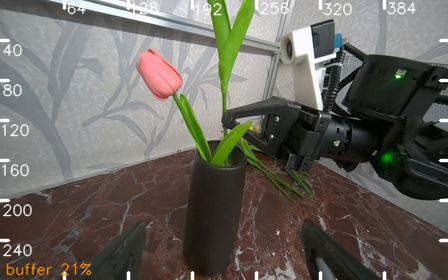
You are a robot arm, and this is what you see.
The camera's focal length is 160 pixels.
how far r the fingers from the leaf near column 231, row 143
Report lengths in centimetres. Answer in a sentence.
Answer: Distance is 11 cm.
